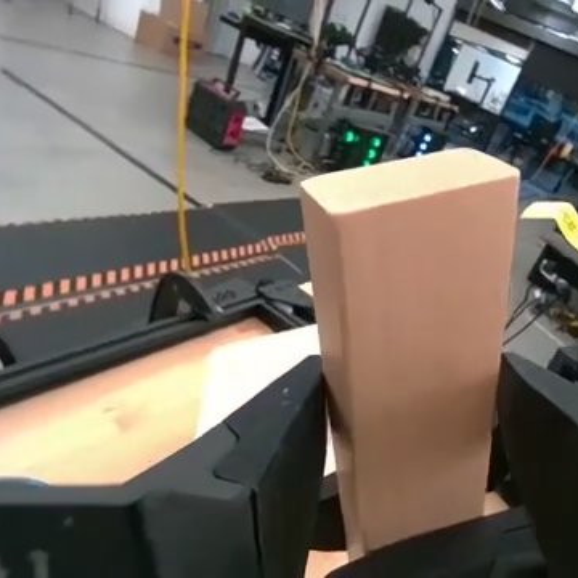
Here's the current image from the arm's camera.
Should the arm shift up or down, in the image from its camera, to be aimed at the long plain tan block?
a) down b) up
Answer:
b
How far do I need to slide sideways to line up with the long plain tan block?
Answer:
left: 0.002 meters
